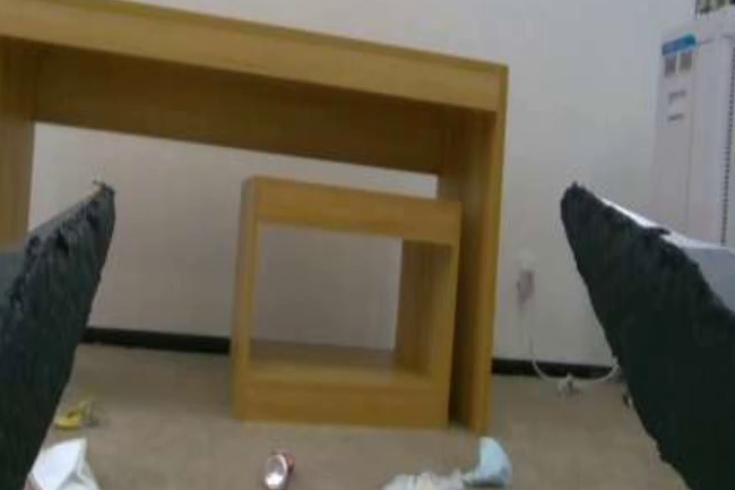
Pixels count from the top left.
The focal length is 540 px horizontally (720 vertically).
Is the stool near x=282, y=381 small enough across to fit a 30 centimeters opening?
No
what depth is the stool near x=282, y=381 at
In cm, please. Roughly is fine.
140 centimeters
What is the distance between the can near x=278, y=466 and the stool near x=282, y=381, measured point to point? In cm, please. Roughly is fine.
34 centimeters
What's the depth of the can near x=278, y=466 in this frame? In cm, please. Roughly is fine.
107 centimeters
